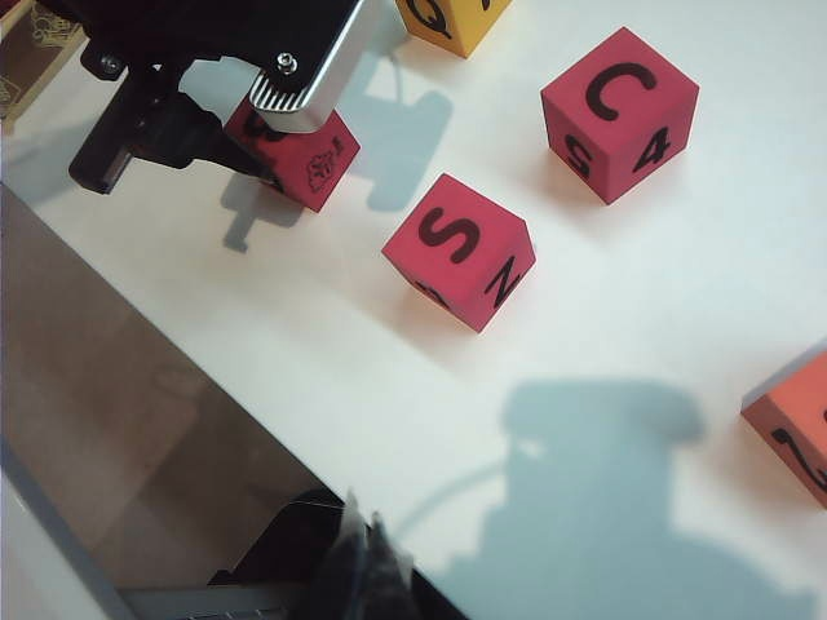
(1) Scanning the image from right to left, is the block at (618, 110) passed before the cube at (788, 416)?
Solution: no
(2) Suppose a bug flipped the camera feed horizontally. Would the block at (618, 110) then show up to the right or left of the cube at (788, 416)?
Solution: right
